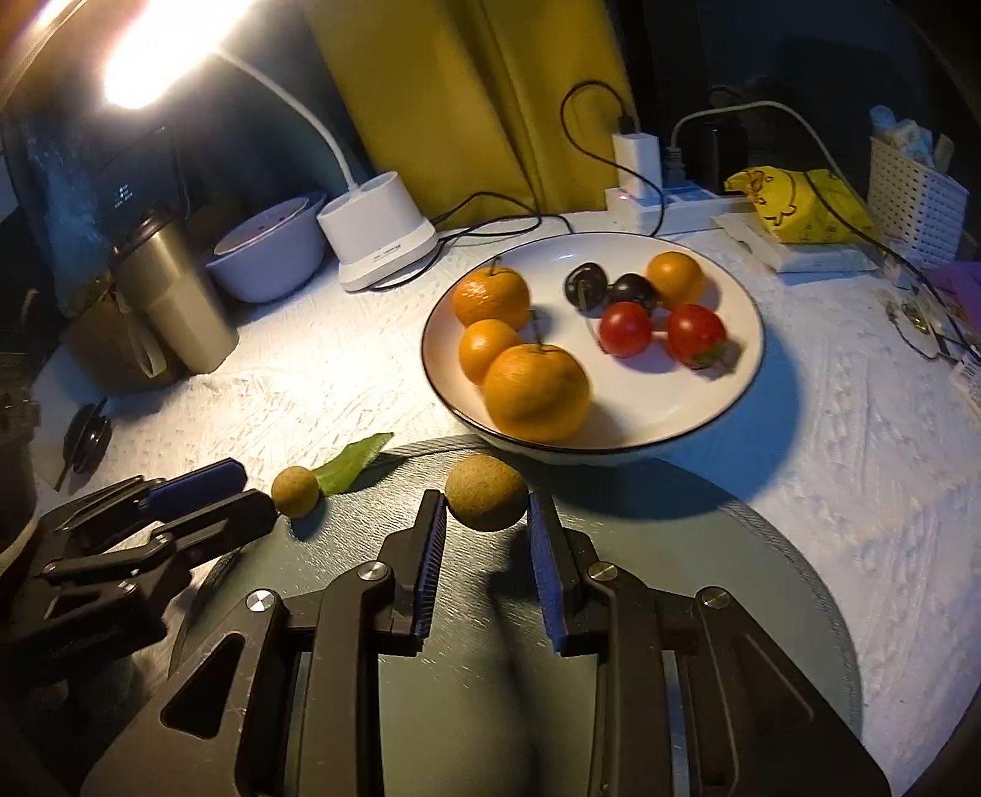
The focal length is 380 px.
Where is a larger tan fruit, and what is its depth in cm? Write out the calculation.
Location: (486, 499)
Endpoints: (449, 473), (522, 516)
Size in the image = sqrt((522 - 449)**2 + (516 - 473)**2) = 85 px
Real size ~ 2.7 cm
Distance = focal length * real size / size in the image = 380 * 2.7 / 85 = 12.1 cm
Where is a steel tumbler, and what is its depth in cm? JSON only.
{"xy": [173, 300], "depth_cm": 23.7}
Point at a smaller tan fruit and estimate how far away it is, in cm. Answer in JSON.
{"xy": [295, 491], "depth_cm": 15.5}
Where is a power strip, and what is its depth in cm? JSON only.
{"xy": [649, 197], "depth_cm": 26.8}
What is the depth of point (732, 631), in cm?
5.3
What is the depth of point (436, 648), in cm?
11.4
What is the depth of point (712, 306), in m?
0.178
